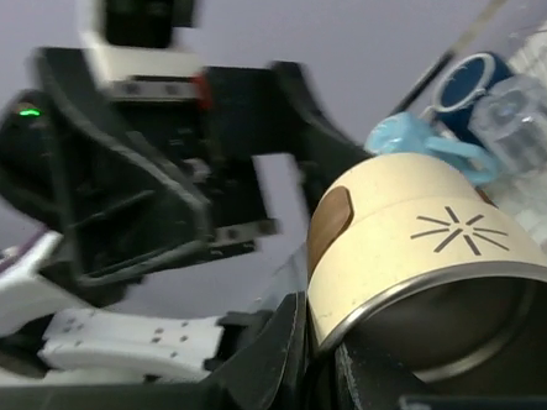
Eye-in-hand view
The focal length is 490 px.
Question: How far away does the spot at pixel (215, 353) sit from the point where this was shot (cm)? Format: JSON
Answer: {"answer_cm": 46.7}

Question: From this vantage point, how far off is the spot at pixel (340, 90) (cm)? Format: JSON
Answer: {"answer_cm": 67.8}

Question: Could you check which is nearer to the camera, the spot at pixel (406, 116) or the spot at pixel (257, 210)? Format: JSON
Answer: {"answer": "spot at pixel (257, 210)"}

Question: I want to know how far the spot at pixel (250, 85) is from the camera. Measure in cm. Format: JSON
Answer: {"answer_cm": 27.4}

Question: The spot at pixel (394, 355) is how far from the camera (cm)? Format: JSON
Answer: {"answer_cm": 15.0}

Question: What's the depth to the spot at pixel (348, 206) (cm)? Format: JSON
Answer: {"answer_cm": 13.5}

